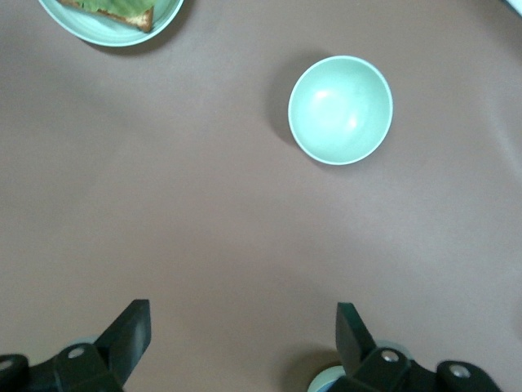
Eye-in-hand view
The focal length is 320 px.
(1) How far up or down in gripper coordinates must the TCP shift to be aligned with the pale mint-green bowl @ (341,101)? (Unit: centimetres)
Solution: Move the gripper 17 centimetres up.
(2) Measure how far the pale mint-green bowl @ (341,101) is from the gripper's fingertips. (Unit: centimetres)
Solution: roughly 36 centimetres
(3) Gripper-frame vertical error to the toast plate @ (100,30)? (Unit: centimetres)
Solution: It's 26 centimetres up.
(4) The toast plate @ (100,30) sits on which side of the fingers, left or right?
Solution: Hmm, left.
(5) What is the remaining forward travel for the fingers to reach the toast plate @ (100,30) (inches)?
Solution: 11 inches or so.
